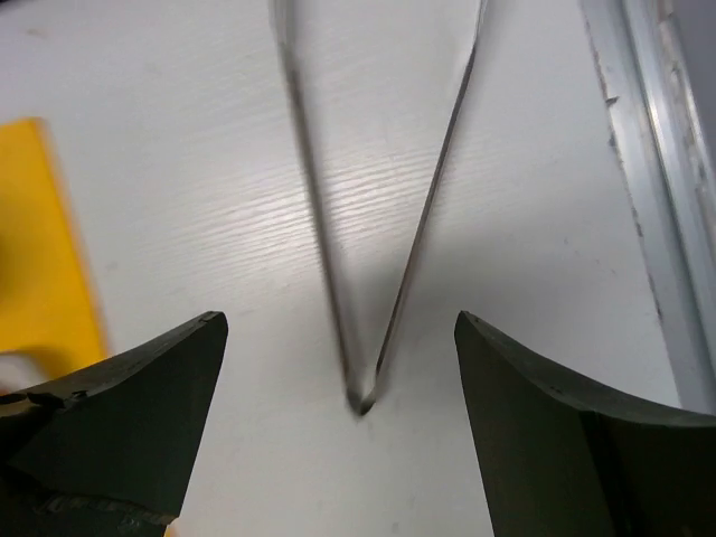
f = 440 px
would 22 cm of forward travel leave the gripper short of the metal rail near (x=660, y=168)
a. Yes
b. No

b

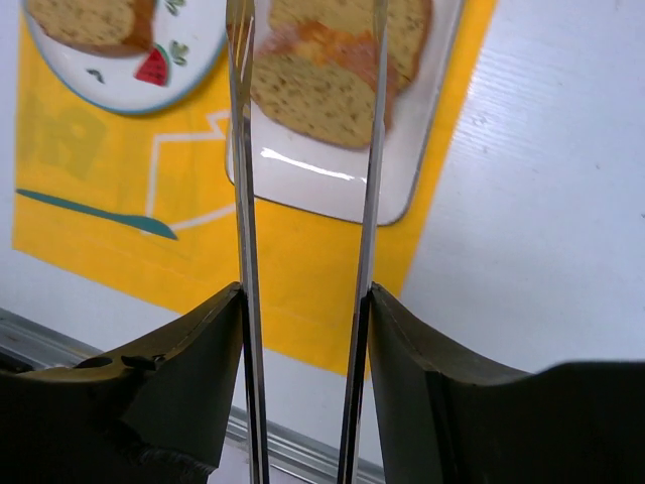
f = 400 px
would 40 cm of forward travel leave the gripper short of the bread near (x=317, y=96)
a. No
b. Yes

a

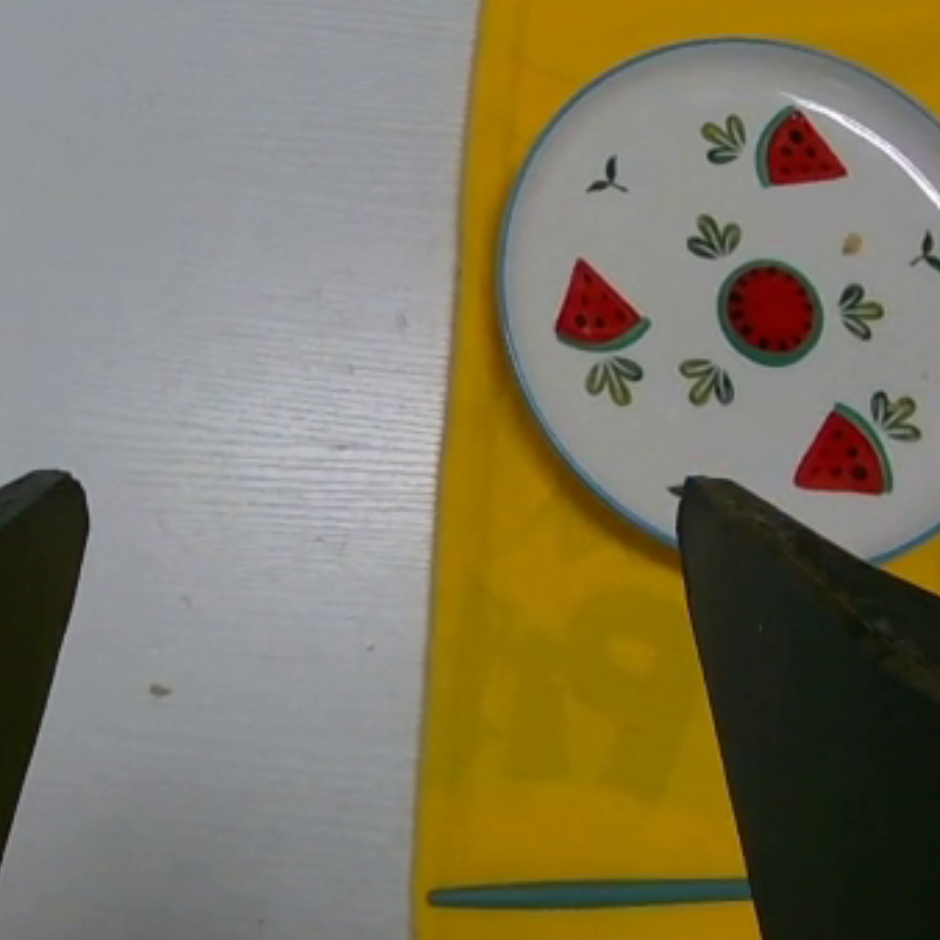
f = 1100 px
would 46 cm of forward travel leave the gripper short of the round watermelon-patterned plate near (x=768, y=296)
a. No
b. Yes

a

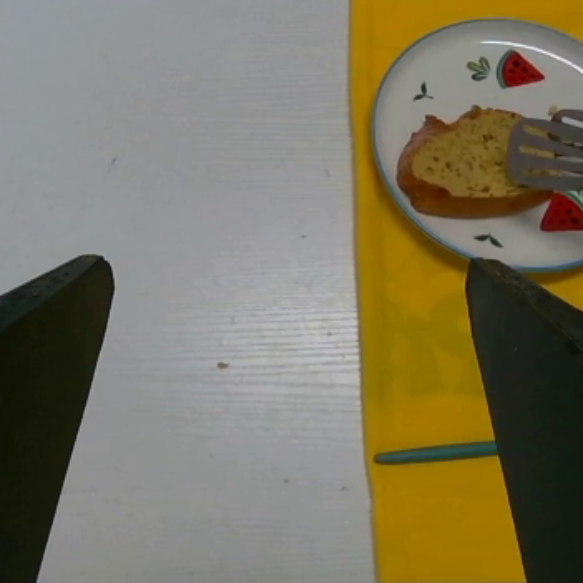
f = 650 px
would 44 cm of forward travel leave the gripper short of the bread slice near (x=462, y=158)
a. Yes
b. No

b

